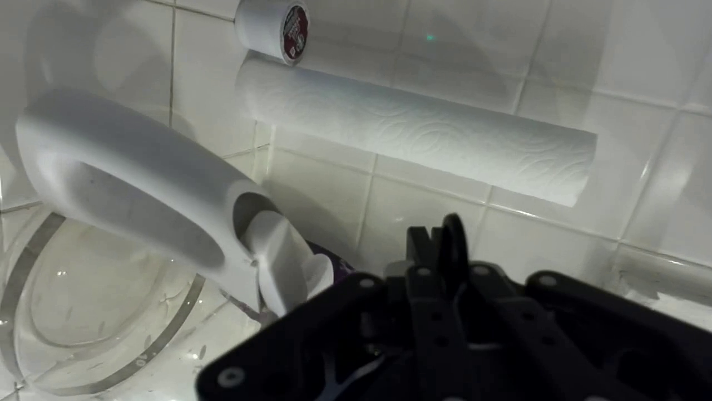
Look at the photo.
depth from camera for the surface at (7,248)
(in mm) 202 mm
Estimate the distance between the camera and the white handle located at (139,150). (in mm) 143 mm
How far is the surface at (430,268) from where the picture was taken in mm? 129 mm
